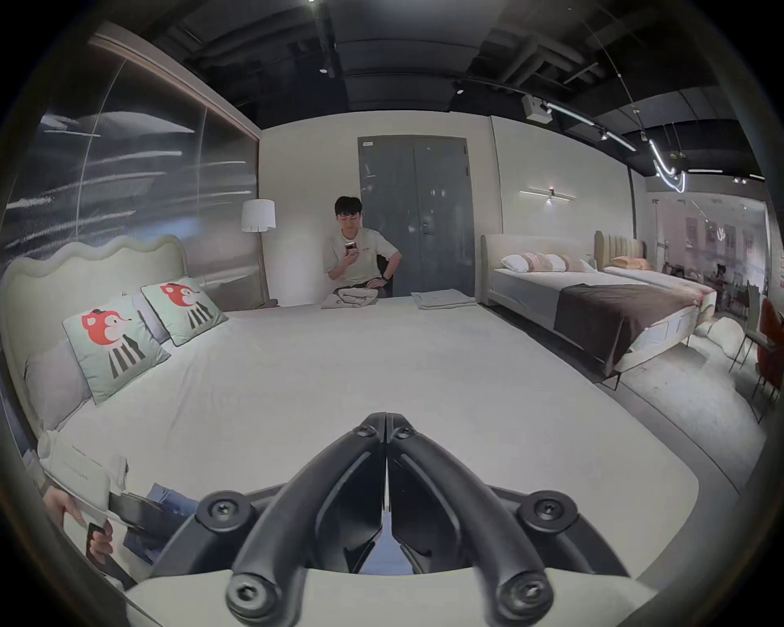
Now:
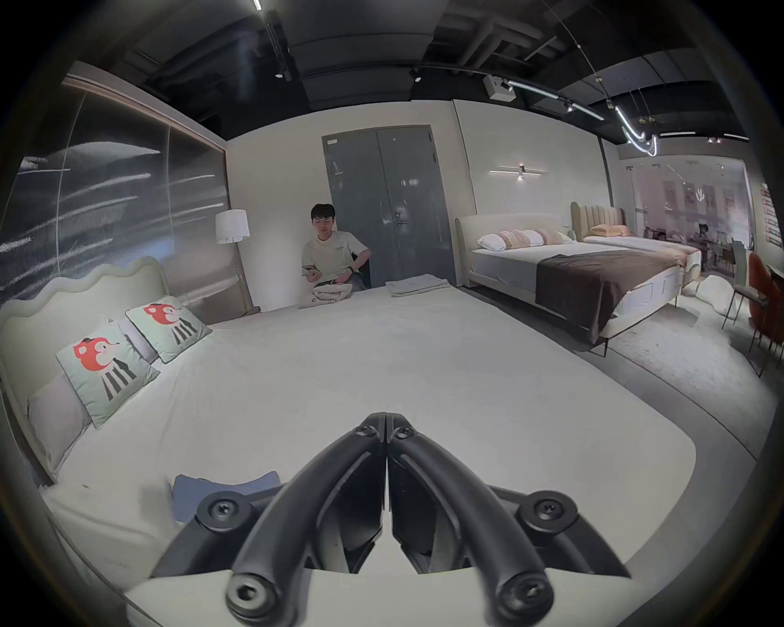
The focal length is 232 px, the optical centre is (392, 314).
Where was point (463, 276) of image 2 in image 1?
[482, 294]
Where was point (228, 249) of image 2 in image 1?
[252, 238]
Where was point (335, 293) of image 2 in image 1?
[360, 297]
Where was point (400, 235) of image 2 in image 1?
[425, 245]
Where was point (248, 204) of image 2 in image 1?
[277, 195]
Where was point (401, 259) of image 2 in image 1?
[423, 269]
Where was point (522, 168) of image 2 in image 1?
[552, 191]
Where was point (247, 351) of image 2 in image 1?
[266, 347]
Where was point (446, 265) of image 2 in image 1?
[467, 281]
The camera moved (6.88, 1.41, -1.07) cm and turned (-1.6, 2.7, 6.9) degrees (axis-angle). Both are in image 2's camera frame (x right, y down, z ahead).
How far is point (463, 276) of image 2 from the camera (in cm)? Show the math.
Same point in image 1: (482, 294)
Lens distortion: small
Without the rotation = (482, 294) rotated by (1.6, -2.7, -6.9) degrees = (467, 278)
Disparity in x = 467 - 463 = 4 px, too small to triangulate
Estimated depth ≈ 307.1 cm
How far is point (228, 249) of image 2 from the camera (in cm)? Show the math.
Same point in image 1: (252, 238)
Lens distortion: too large to triangulate
Estimated depth ≈ 231.9 cm
